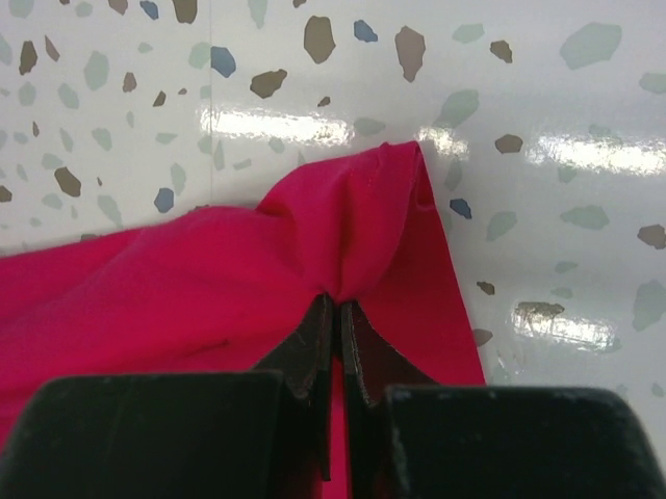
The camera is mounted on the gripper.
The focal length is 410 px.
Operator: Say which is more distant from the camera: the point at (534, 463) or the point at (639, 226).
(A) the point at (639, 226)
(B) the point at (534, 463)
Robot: (A) the point at (639, 226)
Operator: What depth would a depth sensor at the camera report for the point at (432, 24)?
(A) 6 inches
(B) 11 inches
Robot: (A) 6 inches
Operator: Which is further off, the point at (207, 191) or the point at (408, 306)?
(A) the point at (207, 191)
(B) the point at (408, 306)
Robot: (A) the point at (207, 191)
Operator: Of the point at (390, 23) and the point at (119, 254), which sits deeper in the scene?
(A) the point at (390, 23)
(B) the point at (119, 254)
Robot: (B) the point at (119, 254)
